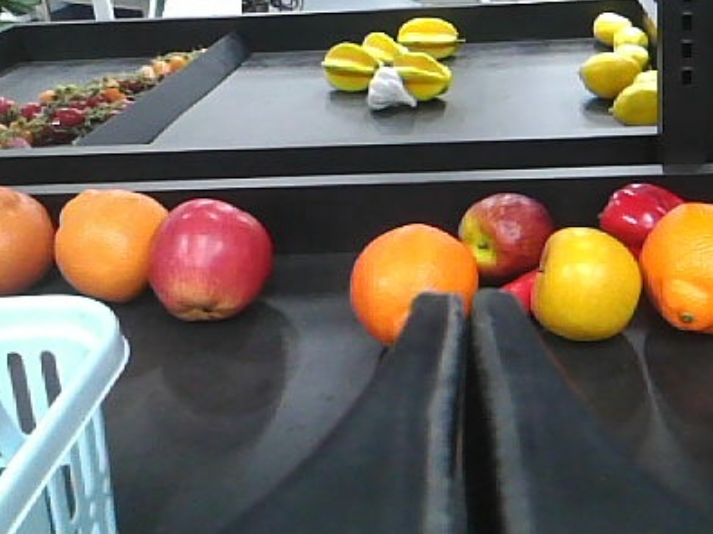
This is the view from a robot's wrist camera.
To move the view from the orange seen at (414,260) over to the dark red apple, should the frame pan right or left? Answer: Left
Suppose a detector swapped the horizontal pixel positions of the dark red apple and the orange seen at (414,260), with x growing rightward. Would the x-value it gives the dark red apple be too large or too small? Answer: Too large
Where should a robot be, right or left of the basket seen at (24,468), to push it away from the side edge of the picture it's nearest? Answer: Left
